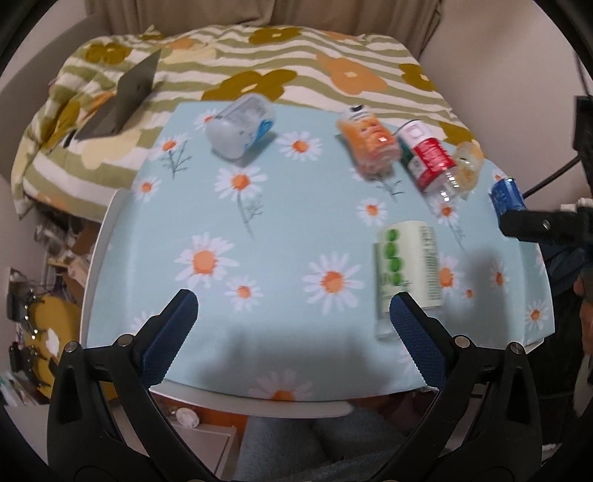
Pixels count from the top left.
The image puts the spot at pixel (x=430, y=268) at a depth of eighteen centimetres.
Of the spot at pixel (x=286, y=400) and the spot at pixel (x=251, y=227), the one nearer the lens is the spot at pixel (x=286, y=400).
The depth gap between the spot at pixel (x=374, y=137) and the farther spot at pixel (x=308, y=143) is six centimetres.
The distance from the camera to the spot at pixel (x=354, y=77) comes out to seventy-two centimetres.
